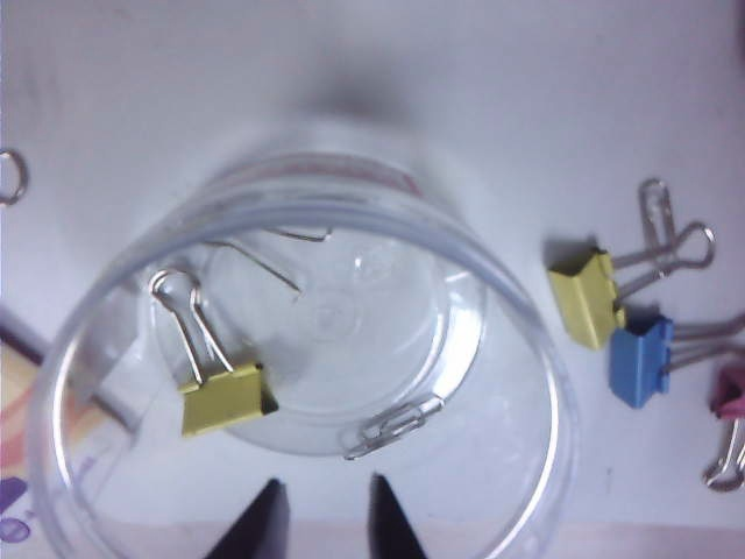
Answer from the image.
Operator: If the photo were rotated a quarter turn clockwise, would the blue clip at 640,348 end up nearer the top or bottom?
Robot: Bottom
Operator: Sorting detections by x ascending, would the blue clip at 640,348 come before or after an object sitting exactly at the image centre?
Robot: After
